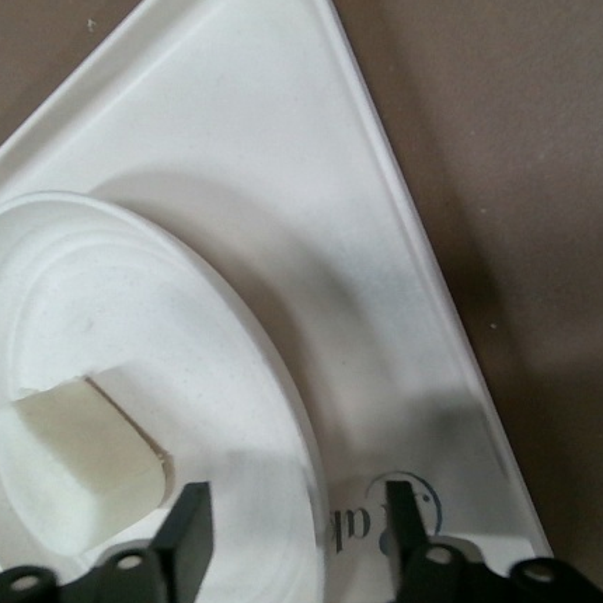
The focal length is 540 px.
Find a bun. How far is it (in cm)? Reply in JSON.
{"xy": [77, 456], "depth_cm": 18.8}
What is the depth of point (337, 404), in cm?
16.8
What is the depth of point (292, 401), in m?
0.168
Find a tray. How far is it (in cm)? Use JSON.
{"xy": [302, 156], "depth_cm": 15.5}
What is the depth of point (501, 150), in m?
0.131
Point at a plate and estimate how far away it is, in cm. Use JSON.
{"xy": [161, 295], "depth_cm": 19.4}
